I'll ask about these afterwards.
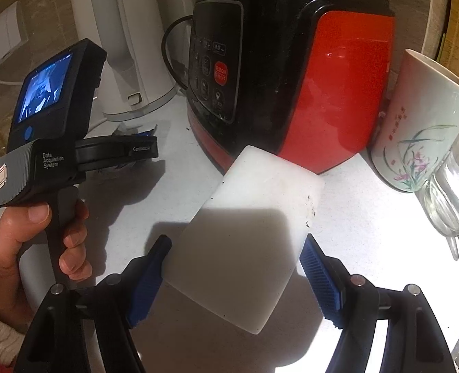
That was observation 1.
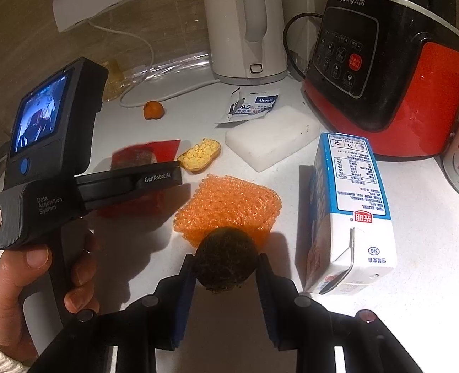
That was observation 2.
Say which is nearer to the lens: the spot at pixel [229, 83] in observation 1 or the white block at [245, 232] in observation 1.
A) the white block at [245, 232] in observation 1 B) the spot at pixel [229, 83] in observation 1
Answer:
A
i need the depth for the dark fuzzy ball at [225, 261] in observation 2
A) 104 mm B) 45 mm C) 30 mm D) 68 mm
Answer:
A
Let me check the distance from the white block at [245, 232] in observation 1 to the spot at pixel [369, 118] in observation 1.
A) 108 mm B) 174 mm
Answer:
B
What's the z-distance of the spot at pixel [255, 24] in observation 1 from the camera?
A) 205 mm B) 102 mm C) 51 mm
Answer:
B
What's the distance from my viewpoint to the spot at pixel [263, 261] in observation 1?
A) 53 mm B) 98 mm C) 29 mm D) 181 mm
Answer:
B
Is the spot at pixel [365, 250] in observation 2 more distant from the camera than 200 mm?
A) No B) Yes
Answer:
A
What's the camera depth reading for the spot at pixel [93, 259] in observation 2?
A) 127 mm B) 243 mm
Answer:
A
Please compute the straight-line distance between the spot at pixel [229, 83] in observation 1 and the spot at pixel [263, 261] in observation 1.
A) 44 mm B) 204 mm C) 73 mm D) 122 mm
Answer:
D
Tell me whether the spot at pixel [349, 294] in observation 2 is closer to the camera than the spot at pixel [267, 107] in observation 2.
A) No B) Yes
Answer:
B
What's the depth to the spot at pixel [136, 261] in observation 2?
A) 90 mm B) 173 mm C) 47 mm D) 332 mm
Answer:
B
